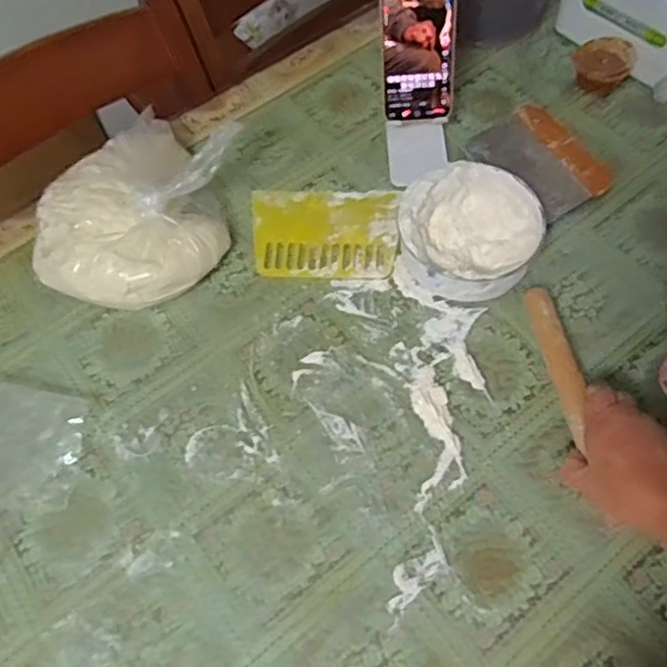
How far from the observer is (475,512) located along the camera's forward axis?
1.856 feet

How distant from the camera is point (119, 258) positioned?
644mm

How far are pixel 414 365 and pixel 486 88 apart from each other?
1.303 ft

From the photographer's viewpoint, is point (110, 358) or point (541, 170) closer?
point (110, 358)

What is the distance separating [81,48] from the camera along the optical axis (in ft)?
2.717

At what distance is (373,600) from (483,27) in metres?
0.684

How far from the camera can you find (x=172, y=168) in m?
0.726

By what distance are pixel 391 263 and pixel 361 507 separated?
252mm

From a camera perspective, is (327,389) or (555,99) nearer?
(327,389)

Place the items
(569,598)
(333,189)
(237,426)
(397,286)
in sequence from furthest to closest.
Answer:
(333,189)
(397,286)
(237,426)
(569,598)

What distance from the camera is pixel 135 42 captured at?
0.828 metres

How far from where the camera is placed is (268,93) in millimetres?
807

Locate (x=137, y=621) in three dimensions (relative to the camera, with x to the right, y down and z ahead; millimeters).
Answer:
(-159, 234, 540)

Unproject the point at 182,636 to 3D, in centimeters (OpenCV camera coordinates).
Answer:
(-12.2, 24.3, 53.4)

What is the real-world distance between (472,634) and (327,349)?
279 millimetres

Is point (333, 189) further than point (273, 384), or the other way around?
point (333, 189)

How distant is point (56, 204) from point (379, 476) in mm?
424

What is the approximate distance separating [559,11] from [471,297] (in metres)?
0.429

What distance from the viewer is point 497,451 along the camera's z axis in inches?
23.21

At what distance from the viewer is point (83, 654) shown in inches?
20.84

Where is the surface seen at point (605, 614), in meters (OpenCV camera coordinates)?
(0.217, 0.223, 0.524)

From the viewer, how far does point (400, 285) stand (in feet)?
2.203

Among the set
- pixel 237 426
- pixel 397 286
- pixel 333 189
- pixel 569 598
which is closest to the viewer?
pixel 569 598
